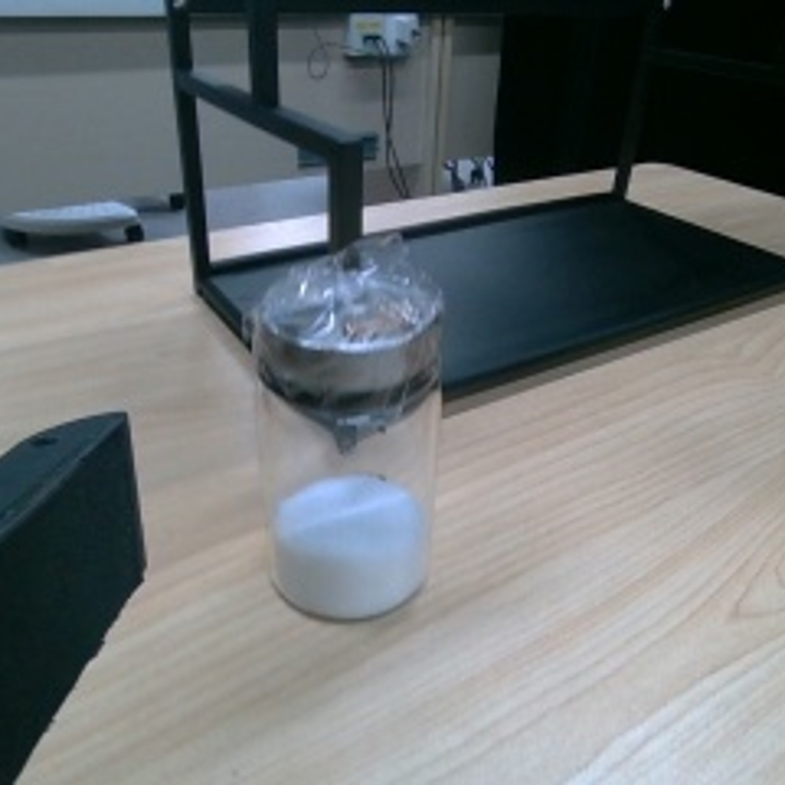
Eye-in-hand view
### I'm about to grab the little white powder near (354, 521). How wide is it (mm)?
51 millimetres

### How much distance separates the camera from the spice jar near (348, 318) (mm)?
222 millimetres

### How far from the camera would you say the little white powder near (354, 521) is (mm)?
233 millimetres

